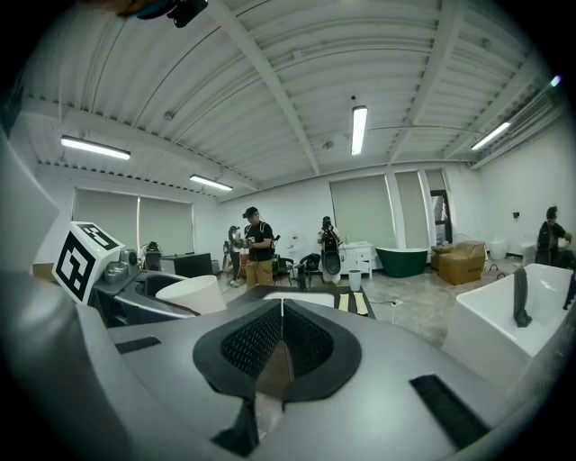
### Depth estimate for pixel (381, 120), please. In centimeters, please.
Approximately 158.8 centimeters.

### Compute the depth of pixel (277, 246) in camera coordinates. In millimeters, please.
It's roughly 3792 millimeters from the lens.

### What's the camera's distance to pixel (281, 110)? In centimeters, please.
Maybe 149.6 centimeters.

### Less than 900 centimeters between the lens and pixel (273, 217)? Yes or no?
yes

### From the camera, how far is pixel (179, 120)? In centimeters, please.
I'd estimate 124.9 centimeters.

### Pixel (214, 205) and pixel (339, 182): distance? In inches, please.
approx 161.9 inches

